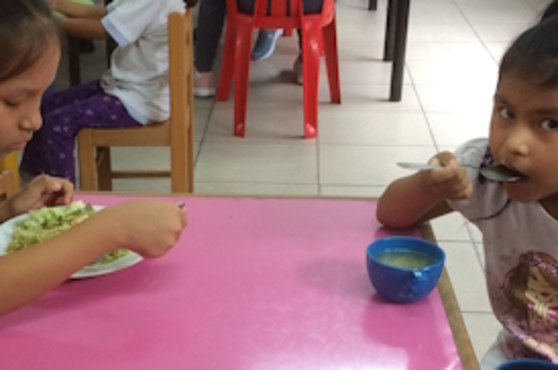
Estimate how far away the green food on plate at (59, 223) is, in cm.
118.7
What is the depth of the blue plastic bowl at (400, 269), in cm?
96.4
